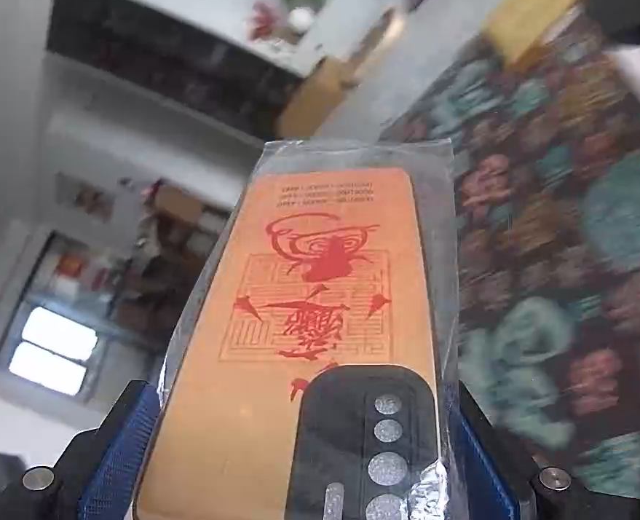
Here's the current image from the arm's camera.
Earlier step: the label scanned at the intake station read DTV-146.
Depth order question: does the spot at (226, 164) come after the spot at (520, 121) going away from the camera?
yes
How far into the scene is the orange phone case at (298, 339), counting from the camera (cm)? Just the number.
11
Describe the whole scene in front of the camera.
An orange phone case or panel with red artwork and a dark camera area sits in clear plastic between two black and blue gripper fingers. Behind it is a tilted view of a room with a bright window on the left and pale walls. A colourful patterned fabric fills the right side.
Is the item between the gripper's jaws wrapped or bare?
Wrapped in clear plastic
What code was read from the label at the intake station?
DTV-146
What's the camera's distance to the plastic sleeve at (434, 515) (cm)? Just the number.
8
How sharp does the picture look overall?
The image is rather soft and grainy, with a blurry background.
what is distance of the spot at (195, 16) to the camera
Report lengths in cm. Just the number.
289
